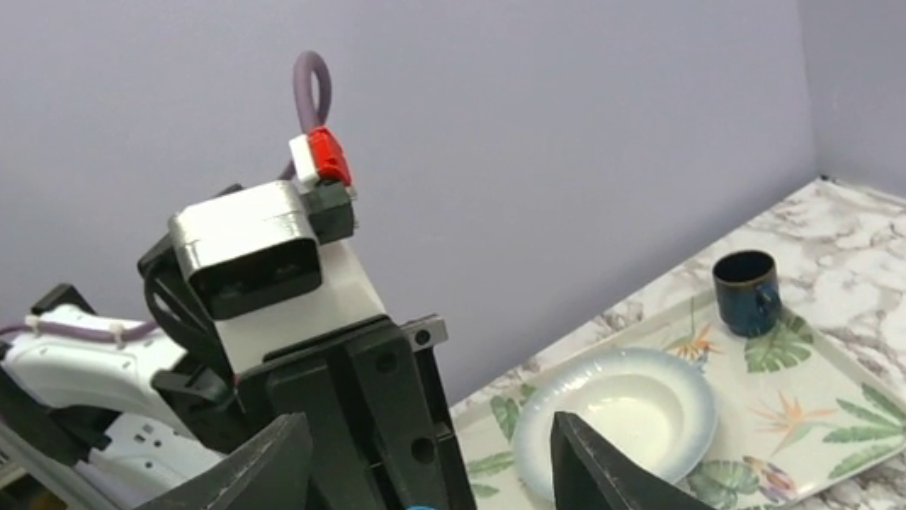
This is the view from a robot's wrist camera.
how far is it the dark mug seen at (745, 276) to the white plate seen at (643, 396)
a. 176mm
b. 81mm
a
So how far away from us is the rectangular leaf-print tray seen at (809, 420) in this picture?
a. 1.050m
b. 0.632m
b
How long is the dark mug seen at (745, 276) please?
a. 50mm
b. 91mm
b
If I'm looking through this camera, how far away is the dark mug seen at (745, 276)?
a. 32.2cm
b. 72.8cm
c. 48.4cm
b
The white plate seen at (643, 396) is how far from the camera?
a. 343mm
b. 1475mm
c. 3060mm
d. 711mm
d
